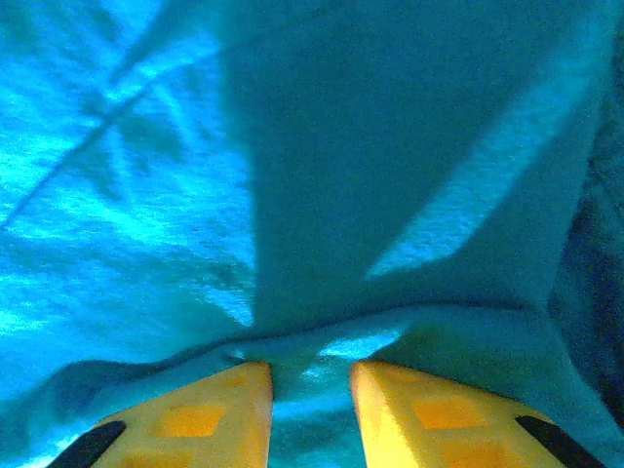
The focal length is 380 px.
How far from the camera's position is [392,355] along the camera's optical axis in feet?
0.26

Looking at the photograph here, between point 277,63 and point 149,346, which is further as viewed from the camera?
point 149,346

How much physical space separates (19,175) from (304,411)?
0.253ft

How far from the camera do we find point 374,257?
0.246ft

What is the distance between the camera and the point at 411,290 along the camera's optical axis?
7.7 centimetres

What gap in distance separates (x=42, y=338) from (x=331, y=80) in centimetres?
8.6

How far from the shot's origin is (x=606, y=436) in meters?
0.08

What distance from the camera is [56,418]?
0.301 ft

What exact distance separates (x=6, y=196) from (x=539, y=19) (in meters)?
0.10

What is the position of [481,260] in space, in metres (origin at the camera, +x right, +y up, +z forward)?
(0.032, -0.005, 0.074)

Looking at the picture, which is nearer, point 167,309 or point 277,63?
point 277,63

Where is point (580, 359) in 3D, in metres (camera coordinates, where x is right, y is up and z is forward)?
(0.054, -0.026, 0.077)

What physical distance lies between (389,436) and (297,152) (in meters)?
0.05

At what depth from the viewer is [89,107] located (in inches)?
2.60

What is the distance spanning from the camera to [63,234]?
75 millimetres

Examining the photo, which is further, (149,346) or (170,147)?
(149,346)

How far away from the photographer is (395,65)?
6.1 centimetres
